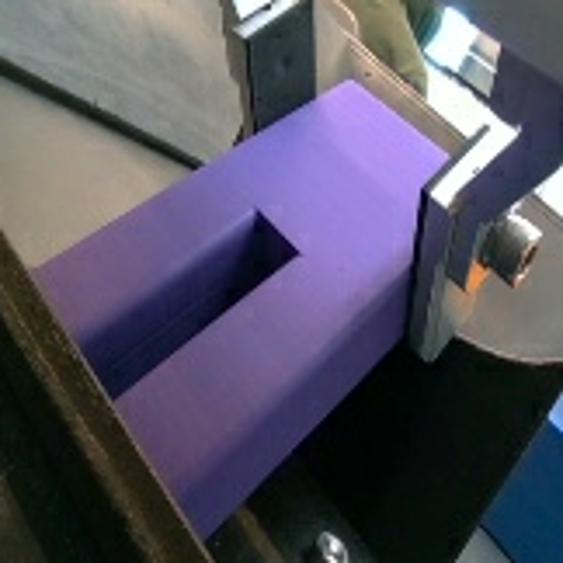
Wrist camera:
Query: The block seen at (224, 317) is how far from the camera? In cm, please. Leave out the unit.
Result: 10.7
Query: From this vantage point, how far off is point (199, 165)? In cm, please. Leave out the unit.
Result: 39.9
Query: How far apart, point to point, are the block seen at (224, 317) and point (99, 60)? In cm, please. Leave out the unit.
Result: 26.6
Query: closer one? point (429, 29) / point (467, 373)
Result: point (467, 373)
